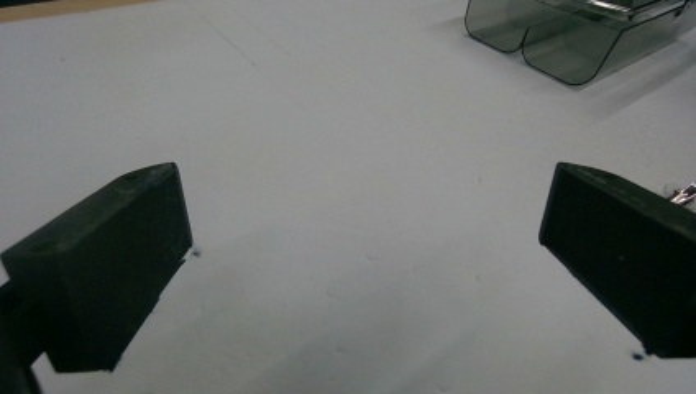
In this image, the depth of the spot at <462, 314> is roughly 14 centimetres.
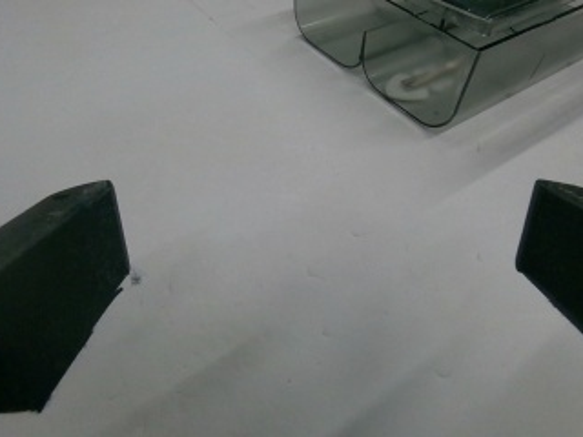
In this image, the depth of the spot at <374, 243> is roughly 15 centimetres.
